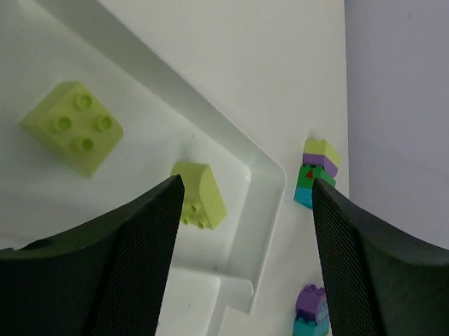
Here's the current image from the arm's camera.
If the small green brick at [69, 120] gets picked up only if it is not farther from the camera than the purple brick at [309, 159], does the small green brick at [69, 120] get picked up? yes
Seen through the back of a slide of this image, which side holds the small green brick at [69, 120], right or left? right
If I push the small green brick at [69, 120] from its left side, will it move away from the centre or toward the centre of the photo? toward the centre
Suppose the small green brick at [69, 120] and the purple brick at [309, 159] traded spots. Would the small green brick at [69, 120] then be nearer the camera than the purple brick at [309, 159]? no
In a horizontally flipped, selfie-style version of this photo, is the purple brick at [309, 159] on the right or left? left
